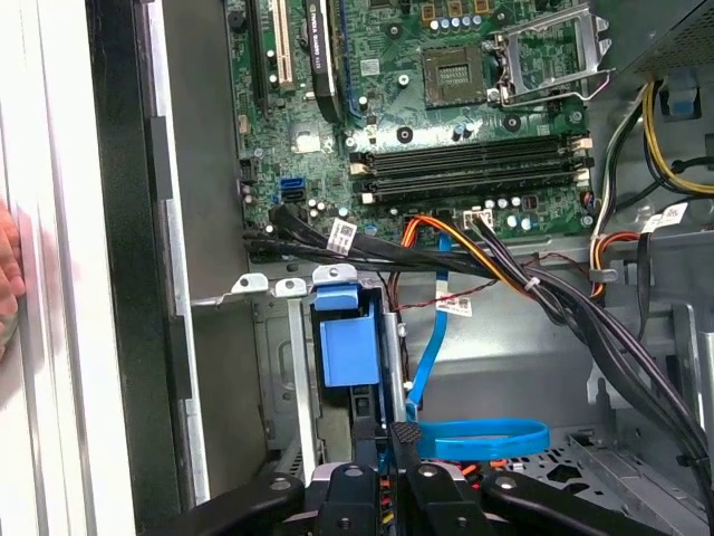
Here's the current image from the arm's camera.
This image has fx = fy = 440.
distance camera point x=135, y=319
Options: 16cm | 7cm | 25cm | 10cm
16cm
For the log: distance between point x=100, y=163 and point x=502, y=131?
Options: 49cm | 193cm | 98cm | 25cm
25cm
For this image, is point x=502, y=131 less than 20cm away from the camera?
Options: No | Yes
No
is point x=695, y=146 behind point x=100, y=163 depth-wise
Options: No | Yes
Yes
does point x=492, y=32 sit further than 70cm away from the lens
Options: Yes | No
No
